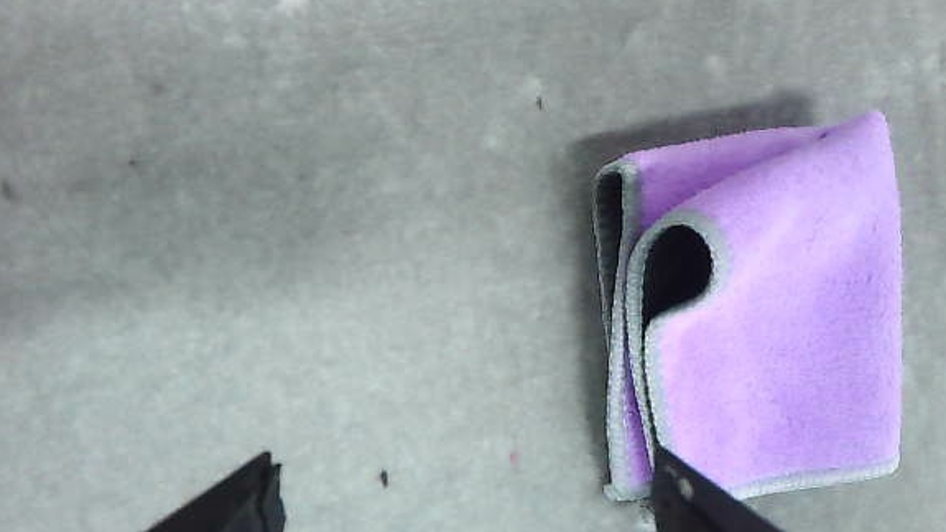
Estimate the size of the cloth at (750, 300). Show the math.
Physical size ~ 13.0 cm
Edges: (742, 134), (760, 492)
Apparent size = sqrt((760 - 742)**2 + (492 - 134)**2) = 358 px
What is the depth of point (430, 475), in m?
0.232
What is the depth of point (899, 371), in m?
0.299
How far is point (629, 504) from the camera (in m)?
0.264
